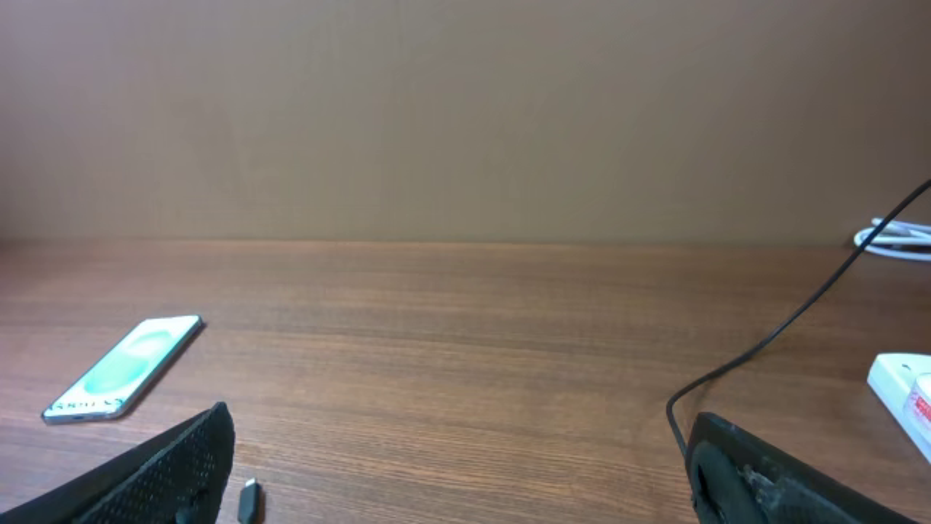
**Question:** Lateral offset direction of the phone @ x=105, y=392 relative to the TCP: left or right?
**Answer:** left

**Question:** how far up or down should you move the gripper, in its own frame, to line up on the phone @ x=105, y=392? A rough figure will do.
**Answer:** down by 20cm

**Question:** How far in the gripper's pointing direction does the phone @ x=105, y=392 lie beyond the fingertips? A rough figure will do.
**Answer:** roughly 24cm

